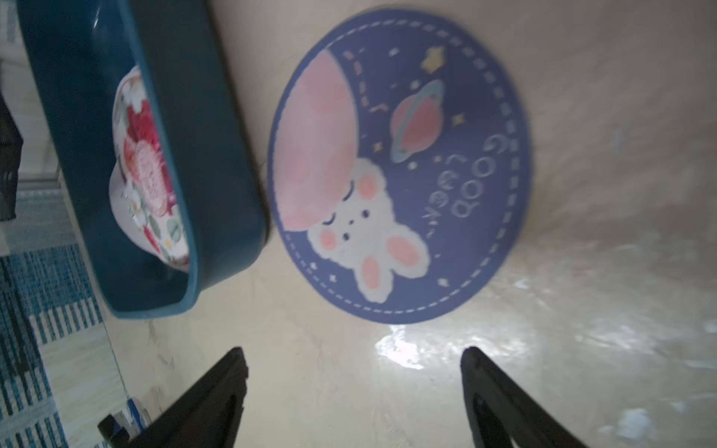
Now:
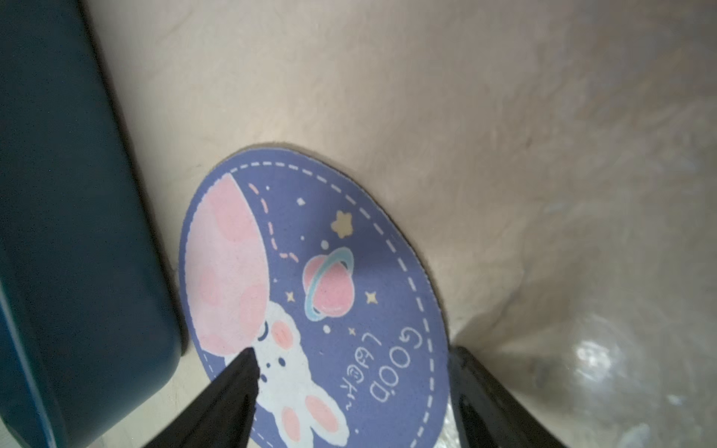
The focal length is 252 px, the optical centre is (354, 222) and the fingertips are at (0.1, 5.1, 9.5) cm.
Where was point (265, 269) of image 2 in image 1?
[354, 129]
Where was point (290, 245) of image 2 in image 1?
[381, 97]
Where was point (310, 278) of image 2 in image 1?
[398, 121]
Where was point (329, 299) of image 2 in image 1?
[417, 135]
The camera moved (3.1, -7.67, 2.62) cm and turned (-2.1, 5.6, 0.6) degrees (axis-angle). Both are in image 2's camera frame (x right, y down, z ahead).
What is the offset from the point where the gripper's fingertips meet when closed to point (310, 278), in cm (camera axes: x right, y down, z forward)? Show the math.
Match in image 1: (398, 121)
Lens distortion: small
Corrected for the turn = (398, 121) rotated by (2.1, -5.6, -0.6) degrees = (372, 111)
Disparity in y = 111 - 278 = -167 px
Pixels from centre = 111 - 222 = -111 px
Depth = (focal length * move down - pixels from centre * move ahead) / disparity = (252 * (-7.67) - (-111) * 2.62) / (-167) = (-1932.84 - (-290.82)) / (-167) = -1642.02 / (-167) = 9.8 cm
Right of the camera ~ -1.7 cm
Down from the camera ~ 2.0 cm
From the fingertips = (right, down, depth) - fingertips = (-1.7, 2.0, 9.8) - (0.1, 5.1, 9.5) = (-1.8, -3.1, 0.3) cm
Is that point where the fingertips would close? no
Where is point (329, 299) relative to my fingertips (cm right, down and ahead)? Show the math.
Match in image 1: (417, 135)
Lens distortion: small
Corrected for the turn = (417, 135) rotated by (2.1, -5.6, -0.6) degrees = (391, 126)
Disparity in y = 126 - 299 = -173 px
Pixels from centre = 126 - 222 = -96 px
Depth = (focal length * move down - pixels from centre * move ahead) / disparity = (252 * (-7.67) - (-96) * 2.62) / (-173) = (-1932.84 - (-251.52)) / (-173) = -1681.32 / (-173) = 9.7 cm
Right of the camera ~ -0.9 cm
Down from the camera ~ 2.8 cm
From the fingertips = (right, down, depth) - fingertips = (-0.9, 2.8, 9.7) - (0.1, 5.1, 9.5) = (-1.0, -2.3, 0.2) cm
Is that point where the fingertips would close? no
